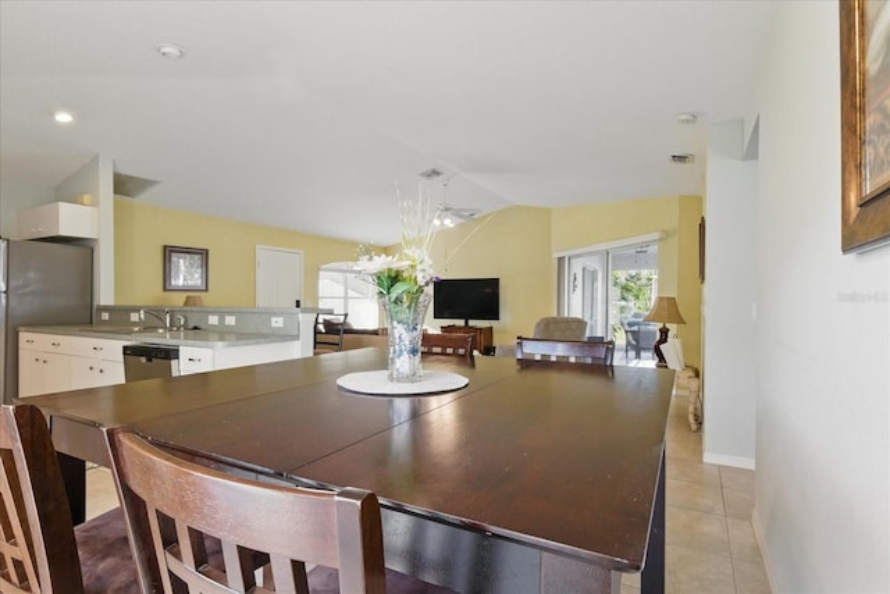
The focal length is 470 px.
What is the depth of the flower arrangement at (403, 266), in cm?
154.9
